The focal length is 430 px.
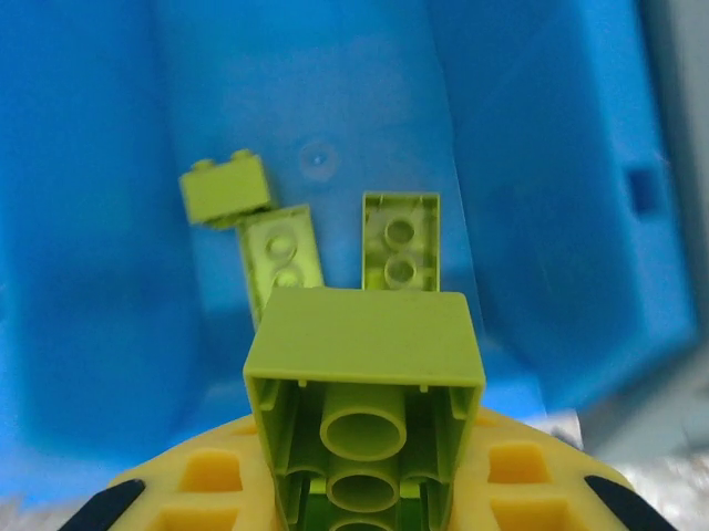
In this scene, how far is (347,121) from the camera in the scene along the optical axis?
0.657 ft

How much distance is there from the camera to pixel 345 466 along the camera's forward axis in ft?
0.21

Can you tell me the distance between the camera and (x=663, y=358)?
99mm

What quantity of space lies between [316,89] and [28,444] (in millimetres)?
171

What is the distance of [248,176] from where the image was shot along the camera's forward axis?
16.7 cm

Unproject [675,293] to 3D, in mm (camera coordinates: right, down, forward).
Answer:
(67, 6, 89)

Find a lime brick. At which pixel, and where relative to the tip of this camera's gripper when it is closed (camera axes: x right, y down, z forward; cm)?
(365, 377), offset (0.0, -2.1, -3.9)

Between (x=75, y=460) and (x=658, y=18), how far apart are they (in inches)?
6.50

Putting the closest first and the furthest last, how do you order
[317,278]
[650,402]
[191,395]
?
[650,402]
[191,395]
[317,278]

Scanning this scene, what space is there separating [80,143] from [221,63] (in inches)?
3.80

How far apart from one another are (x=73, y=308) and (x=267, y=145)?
0.12m

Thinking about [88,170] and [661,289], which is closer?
[661,289]

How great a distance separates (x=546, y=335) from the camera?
136mm

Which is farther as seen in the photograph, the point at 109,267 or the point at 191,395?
the point at 191,395

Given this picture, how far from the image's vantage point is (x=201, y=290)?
0.20 meters

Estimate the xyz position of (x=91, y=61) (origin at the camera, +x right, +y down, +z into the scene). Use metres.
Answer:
(-0.086, -0.067, 0.139)

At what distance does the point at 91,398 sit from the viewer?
111mm

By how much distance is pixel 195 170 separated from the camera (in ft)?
0.56
